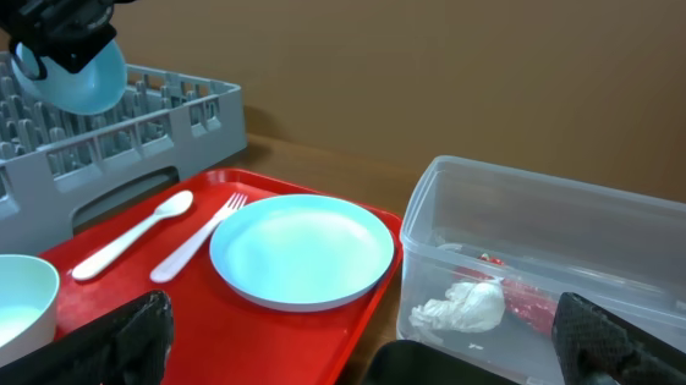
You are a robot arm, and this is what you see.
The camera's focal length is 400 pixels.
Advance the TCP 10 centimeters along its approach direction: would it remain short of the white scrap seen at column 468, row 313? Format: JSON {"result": true}
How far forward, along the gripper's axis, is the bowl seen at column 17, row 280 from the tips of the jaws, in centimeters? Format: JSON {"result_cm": 16.5}
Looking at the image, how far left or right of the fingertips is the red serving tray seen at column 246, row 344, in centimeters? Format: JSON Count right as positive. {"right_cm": -9.2}
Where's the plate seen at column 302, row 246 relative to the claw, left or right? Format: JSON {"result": "left"}
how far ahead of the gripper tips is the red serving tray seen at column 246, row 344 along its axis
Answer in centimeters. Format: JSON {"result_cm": 15.0}
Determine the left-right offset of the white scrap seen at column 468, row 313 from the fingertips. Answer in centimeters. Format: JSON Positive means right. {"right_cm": 7.4}
